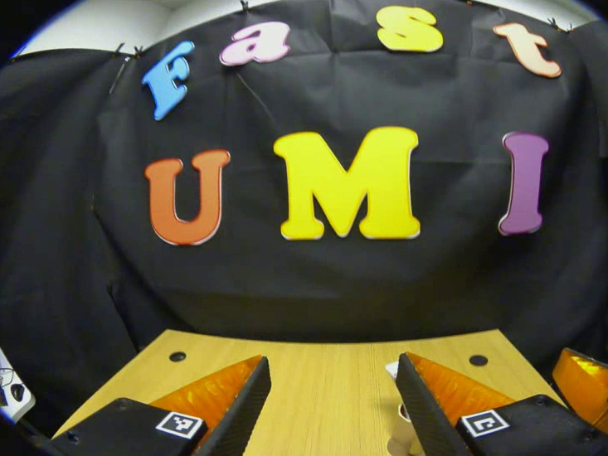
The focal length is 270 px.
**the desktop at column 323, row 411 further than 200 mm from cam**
yes

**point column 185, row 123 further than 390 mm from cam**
yes

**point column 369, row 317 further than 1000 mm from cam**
no

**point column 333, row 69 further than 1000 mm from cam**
no

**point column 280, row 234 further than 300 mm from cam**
yes

